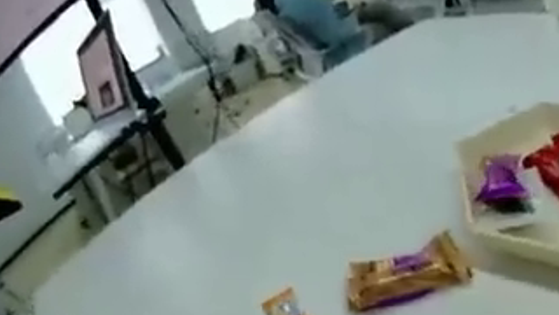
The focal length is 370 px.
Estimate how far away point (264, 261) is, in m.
0.324
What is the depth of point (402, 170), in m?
0.367
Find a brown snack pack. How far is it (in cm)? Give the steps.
Pixel: (383, 282)
Edges: (347, 291), (462, 254)
Apparent span = √((462 − 347)² + (291 − 254)²) = 121 px
Actual span ≈ 8.2 cm
Distance = focal length × actual span / apparent span = 370 × 8.2 / 121 = 25.1 cm
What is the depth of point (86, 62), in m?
0.739
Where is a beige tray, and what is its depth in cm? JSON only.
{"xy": [537, 125], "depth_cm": 31.7}
